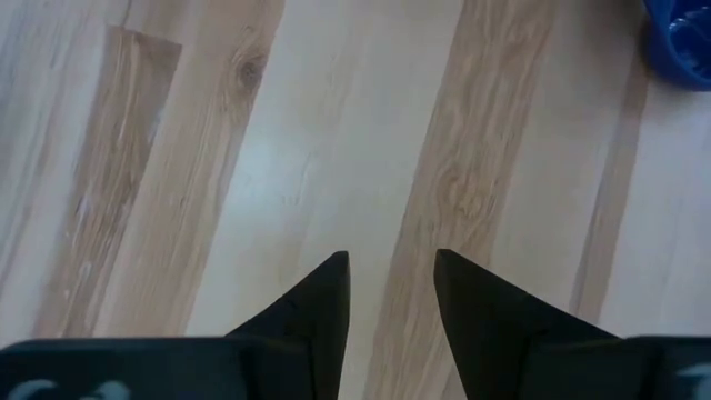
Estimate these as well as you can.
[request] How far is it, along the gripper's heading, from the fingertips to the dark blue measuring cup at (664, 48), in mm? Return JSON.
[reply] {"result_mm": 84}
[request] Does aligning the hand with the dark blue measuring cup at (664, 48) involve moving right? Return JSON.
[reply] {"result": true}
